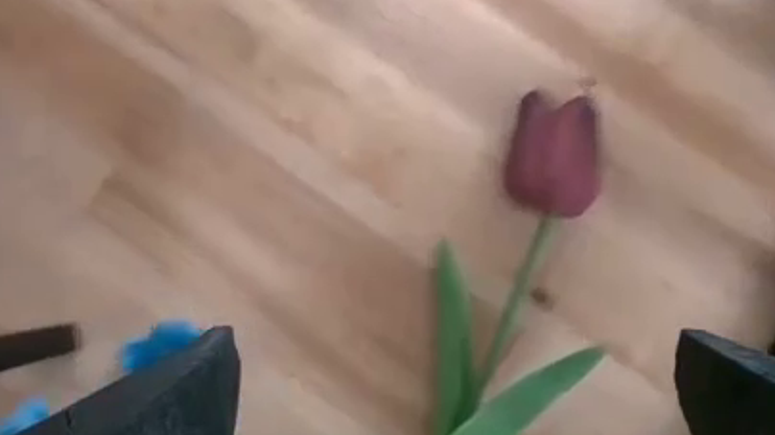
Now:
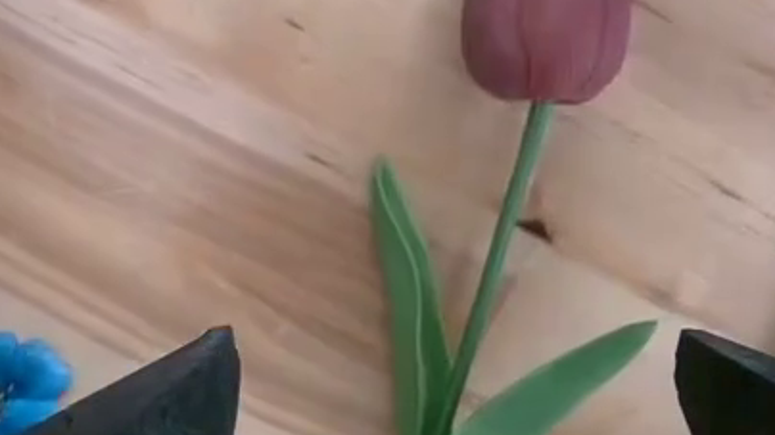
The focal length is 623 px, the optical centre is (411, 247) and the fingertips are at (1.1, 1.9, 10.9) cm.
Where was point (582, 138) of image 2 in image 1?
[576, 244]
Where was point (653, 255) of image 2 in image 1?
[616, 324]
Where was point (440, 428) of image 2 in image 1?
[465, 417]
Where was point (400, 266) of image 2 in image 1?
[449, 307]
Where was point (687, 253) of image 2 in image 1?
[639, 325]
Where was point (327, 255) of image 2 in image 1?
[401, 297]
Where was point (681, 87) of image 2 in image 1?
[642, 217]
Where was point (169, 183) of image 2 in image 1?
[311, 239]
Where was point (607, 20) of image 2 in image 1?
[590, 169]
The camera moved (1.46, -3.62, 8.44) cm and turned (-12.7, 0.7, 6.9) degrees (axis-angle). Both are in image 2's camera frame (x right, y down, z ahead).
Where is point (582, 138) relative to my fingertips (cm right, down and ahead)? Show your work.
Same point in image 1: (576, 244)
Lens distortion: small
With the camera's turn undone = (576, 244) rotated by (12.7, -0.7, -6.9) degrees = (563, 84)
Disparity in y = 84 - 138 = -54 px
Pixels from centre = 84 - 247 = -163 px
Depth = (focal length · move down - pixels from centre · move ahead) / disparity = (623 · (-3.62) - (-163) · 8.44) / (-54) = (-2255.26 - (-1375.72)) / (-54) = -879.54 / (-54) = 16.3 cm
Right of the camera = (x - centre x) · depth / focal length = (582 - 411) · 16.3 / 623 = 4.5 cm
Down from the camera = (y - centre y) · depth / focal length = (138 - 247) · 16.3 / 623 = -2.9 cm
From the fingertips = (right, down, depth) - fingertips = (4.5, -2.9, 16.3) - (1.1, 1.9, 10.9) = (3.4, -4.8, 5.4) cm
Would the fingertips close on that exact spot? no
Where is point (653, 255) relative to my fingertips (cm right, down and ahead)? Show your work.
Same point in image 1: (616, 324)
Lens distortion: small
With the camera's turn undone = (616, 324) rotated by (12.7, -0.7, -6.9) degrees = (607, 161)
Disparity in y = 161 - 255 = -94 px
Pixels from centre = 161 - 247 = -86 px
Depth = (focal length · move down - pixels from centre · move ahead) / disparity = (623 · (-3.62) - (-86) · 8.44) / (-94) = (-2255.26 - (-725.84)) / (-94) = -1529.42 / (-94) = 16.3 cm
Right of the camera = (x - centre x) · depth / focal length = (653 - 411) · 16.3 / 623 = 6.3 cm
Down from the camera = (y - centre y) · depth / focal length = (255 - 247) · 16.3 / 623 = 0.2 cm
From the fingertips = (right, down, depth) - fingertips = (6.3, 0.2, 16.3) - (1.1, 1.9, 10.9) = (5.2, -1.7, 5.4) cm
Would the fingertips close on that exact spot? no
